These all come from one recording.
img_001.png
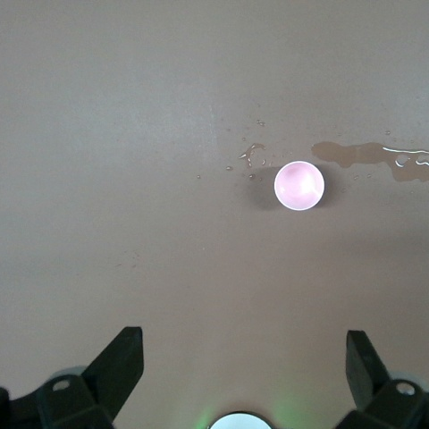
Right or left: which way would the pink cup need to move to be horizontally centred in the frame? Left
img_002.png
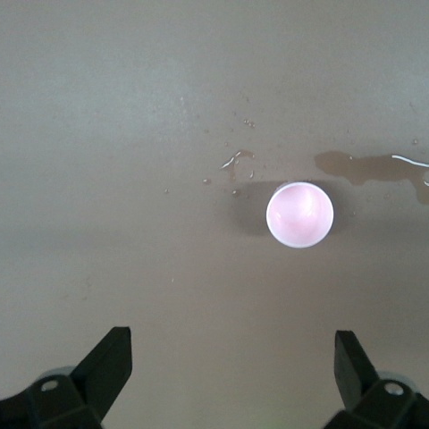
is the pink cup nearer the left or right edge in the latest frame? Right
